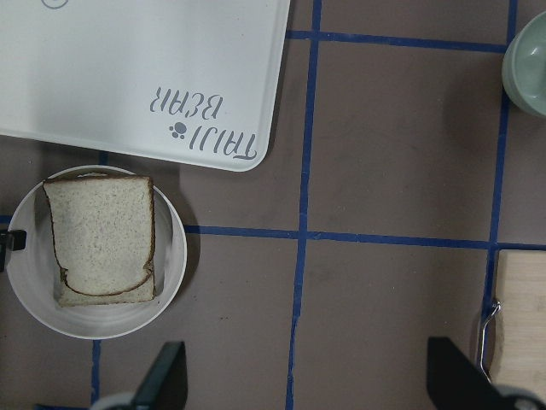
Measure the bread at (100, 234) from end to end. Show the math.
Physical span ≈ 14.4 cm
Edge pixels: (97, 176), (104, 302)
Span in pixels = √((104 - 97)² + (302 - 176)²) = 126 px
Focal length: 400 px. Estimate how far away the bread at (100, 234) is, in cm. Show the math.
Depth = focal length · physical span / span in pixels = 400 · 14.4 / 126 = 45.7 cm
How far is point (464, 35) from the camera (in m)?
0.473
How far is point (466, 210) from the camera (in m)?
0.487
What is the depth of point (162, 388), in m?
0.116
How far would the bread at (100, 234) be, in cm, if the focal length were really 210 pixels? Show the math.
Depth = focal length · physical span / span in pixels = 210 · 14.4 / 126 = 24.0 cm
